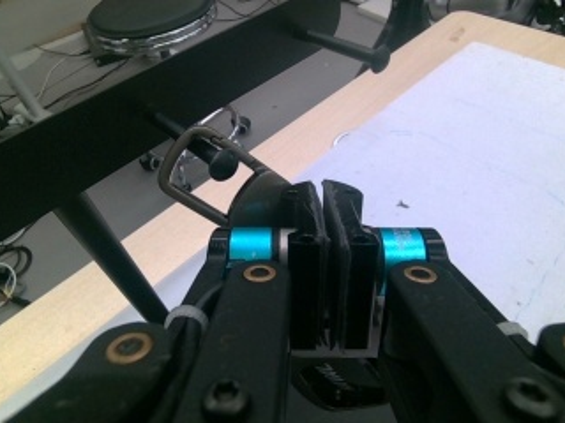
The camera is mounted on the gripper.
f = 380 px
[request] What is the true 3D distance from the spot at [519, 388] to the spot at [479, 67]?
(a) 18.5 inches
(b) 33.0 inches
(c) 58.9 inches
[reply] a
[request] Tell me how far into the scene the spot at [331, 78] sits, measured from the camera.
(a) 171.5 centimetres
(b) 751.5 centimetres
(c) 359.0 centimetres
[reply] a
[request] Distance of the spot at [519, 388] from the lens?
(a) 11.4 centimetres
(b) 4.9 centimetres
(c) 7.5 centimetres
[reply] b
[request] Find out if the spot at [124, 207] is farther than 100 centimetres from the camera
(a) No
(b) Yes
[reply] b
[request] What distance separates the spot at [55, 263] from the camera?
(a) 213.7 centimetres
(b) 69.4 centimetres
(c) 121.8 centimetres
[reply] c
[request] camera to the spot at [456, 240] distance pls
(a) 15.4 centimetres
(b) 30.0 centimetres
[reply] b
